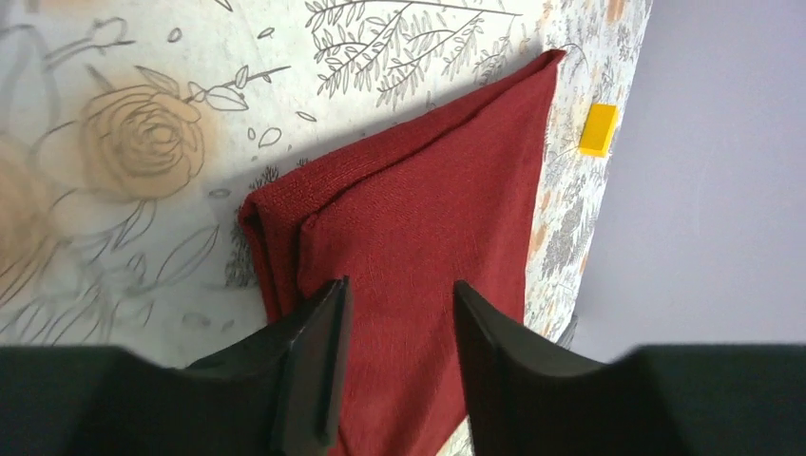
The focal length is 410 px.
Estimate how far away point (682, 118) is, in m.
0.64
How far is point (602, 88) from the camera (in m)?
0.46
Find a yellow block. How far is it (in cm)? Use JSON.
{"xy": [598, 129], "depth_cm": 43.1}
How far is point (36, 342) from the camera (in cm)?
8.6
